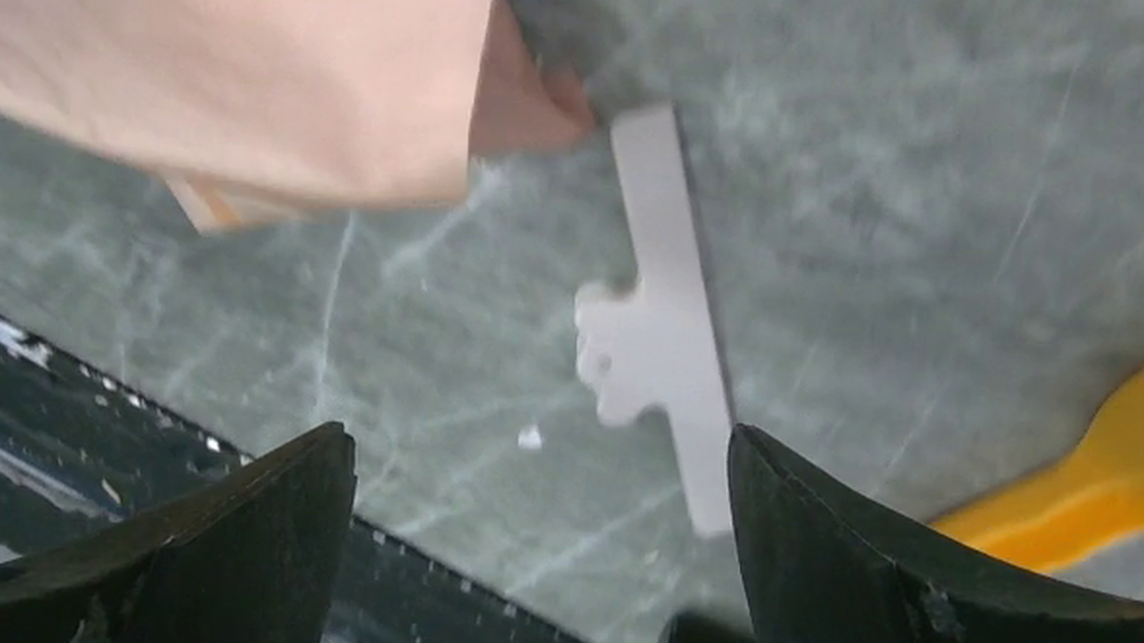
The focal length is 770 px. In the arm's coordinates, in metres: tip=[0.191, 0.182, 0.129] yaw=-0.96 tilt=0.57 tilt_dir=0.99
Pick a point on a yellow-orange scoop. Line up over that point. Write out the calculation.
Yellow-orange scoop: pixel (1106, 494)
Where the gripper would land: (630, 285)
Gap right in the picture ≈ 0.147 m
Gap up in the picture ≈ -0.054 m
Picture right, in the arm's axes = (cos(yaw), sin(yaw)) = (cos(-0.96), sin(-0.96)) = (0.574, -0.819)
Picture up, in the arm's axes = (-sin(yaw), cos(yaw)) = (0.819, 0.574)
Move = gap right × picture right + gap up × picture up = 0.147 × (0.574, -0.819) + (-0.054) × (0.819, 0.574) = (0.040, -0.151) m
Goal = tip + move = (0.191, 0.182) + (0.040, -0.151) = (0.231, 0.031) m
Distance to move = √(0.040² + (-0.151)²) = 0.156 m
Lined up before moving (within 0.02 m)? 0.156 ≥ 0.02, so no
